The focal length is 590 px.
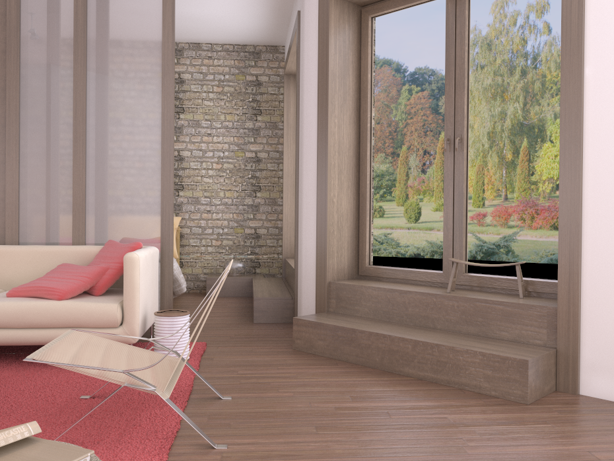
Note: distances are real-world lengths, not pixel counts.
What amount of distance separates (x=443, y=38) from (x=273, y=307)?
9.08ft

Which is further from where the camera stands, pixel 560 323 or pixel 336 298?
pixel 336 298

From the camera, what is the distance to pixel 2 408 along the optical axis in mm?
2942

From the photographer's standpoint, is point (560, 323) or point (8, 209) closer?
point (560, 323)

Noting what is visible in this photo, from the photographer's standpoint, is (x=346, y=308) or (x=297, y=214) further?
(x=297, y=214)

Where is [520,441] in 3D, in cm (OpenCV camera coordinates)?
(95, 94, 263)

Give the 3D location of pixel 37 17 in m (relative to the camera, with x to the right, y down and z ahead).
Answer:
(-2.18, -1.72, 4.69)

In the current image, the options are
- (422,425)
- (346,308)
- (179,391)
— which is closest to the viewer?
(422,425)

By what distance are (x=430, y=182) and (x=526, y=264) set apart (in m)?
0.94

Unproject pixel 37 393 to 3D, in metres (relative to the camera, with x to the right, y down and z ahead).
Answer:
(-1.47, 0.89, 3.20)

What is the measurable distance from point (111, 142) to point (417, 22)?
8.56ft

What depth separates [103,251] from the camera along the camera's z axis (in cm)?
434

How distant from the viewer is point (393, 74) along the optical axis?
4668mm

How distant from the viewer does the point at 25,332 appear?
12.1 ft

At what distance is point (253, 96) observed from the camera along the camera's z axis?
763 centimetres

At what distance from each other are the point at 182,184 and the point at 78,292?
386 centimetres

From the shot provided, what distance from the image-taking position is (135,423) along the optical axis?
2761 millimetres

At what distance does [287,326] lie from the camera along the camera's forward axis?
17.4ft

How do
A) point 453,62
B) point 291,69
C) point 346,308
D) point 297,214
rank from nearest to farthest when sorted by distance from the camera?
point 453,62 < point 346,308 < point 297,214 < point 291,69

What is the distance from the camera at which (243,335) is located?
193 inches

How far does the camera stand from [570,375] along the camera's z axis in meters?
3.36

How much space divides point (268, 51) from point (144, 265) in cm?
455

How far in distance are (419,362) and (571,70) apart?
1.92 m
